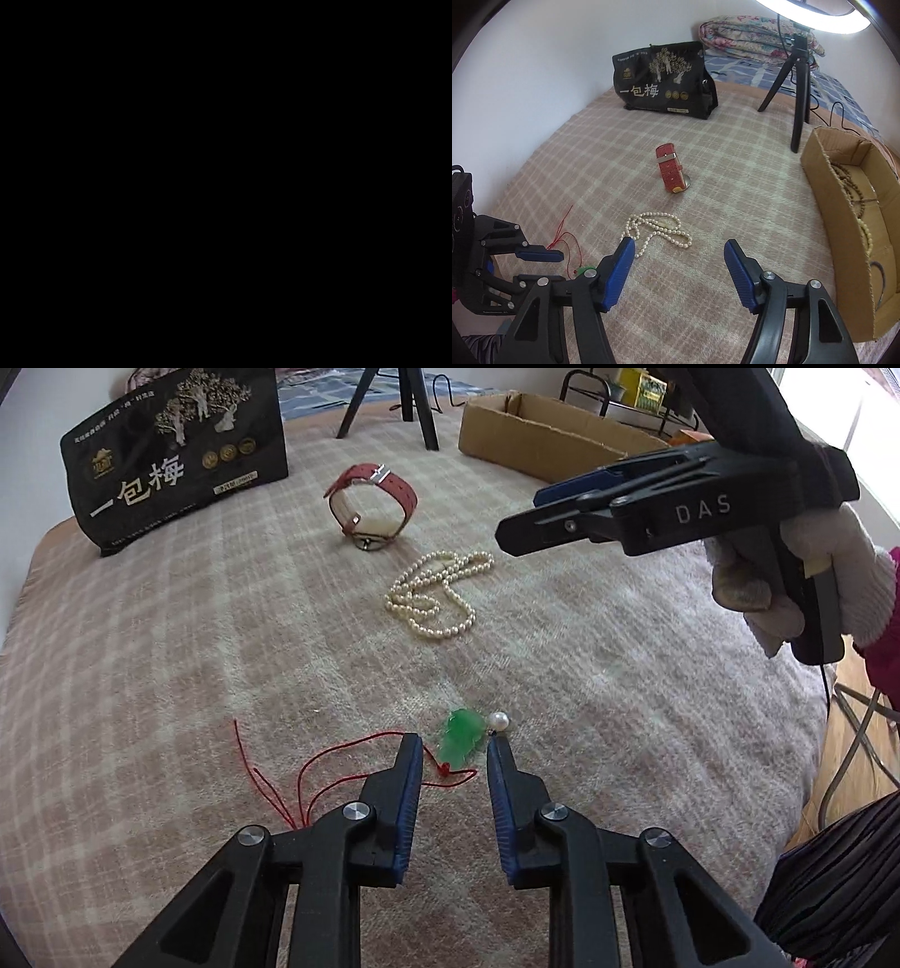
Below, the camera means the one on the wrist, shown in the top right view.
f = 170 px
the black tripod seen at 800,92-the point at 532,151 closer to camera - The black tripod seen at 800,92
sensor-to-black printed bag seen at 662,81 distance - 29 cm
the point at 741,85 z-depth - 40 cm
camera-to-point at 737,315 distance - 12 cm
